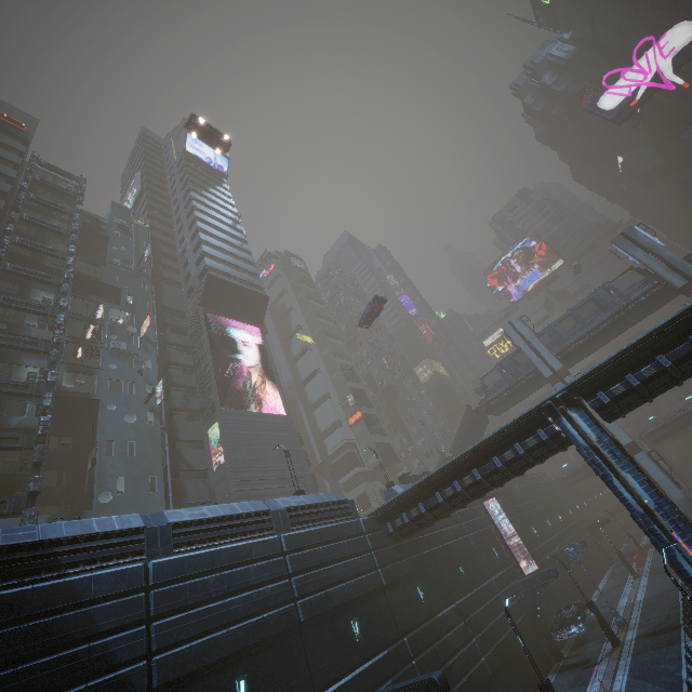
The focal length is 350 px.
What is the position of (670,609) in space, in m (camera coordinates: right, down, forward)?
(22.65, 18.36, 24.12)

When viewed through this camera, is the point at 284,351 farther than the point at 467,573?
Yes

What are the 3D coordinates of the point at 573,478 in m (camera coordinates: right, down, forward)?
(37.02, 21.55, 56.28)

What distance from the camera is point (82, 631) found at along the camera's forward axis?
1040 cm

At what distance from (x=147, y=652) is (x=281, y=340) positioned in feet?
223

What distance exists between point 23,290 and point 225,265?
2176cm

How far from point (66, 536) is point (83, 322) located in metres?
26.5

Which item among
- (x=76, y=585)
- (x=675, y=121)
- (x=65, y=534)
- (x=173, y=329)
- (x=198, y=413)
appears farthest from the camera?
(x=675, y=121)

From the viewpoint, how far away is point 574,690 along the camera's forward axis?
1977cm

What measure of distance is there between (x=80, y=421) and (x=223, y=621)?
24.7 meters

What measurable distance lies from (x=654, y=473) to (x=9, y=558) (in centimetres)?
4327

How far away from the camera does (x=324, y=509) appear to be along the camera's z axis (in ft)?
66.9

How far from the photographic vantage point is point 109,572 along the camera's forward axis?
11711 millimetres

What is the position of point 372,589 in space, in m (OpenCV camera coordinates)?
(1.40, 12.92, 18.33)

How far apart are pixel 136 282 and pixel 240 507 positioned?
33400 mm

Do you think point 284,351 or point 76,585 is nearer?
point 76,585

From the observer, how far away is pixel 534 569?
30.4 m

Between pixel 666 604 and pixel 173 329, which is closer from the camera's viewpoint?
pixel 666 604

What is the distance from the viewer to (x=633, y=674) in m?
18.5

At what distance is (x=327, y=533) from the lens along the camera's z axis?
18766mm

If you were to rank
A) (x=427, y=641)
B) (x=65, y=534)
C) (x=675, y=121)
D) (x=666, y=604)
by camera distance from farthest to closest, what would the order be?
(x=675, y=121), (x=666, y=604), (x=427, y=641), (x=65, y=534)

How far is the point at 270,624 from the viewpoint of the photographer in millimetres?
13969

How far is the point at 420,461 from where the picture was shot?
232 feet
